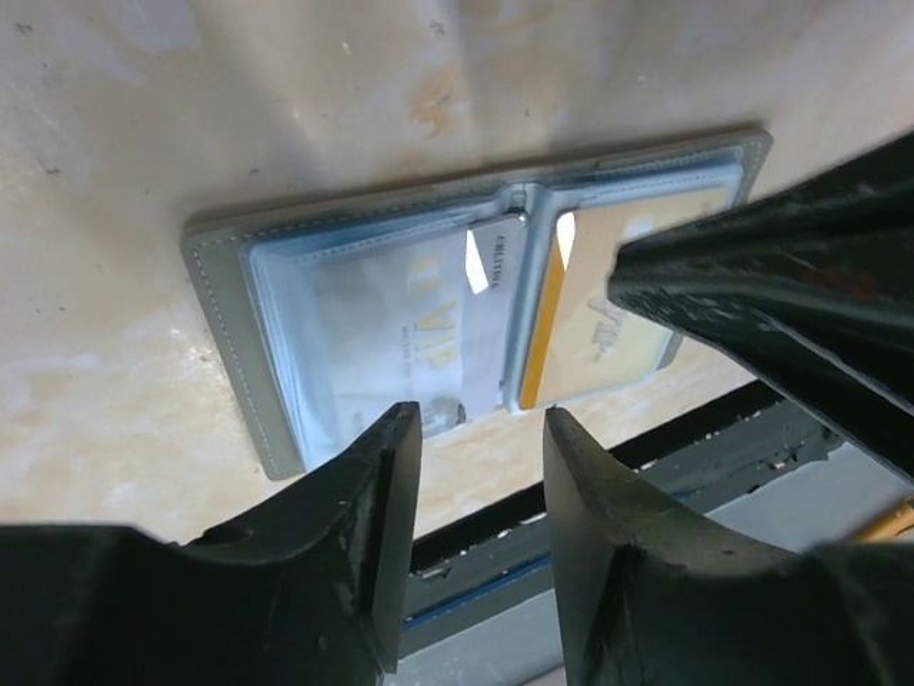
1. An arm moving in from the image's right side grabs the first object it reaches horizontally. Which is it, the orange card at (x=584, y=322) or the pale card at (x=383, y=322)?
the orange card
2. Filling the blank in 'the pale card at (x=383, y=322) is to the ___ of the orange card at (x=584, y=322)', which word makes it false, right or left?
right
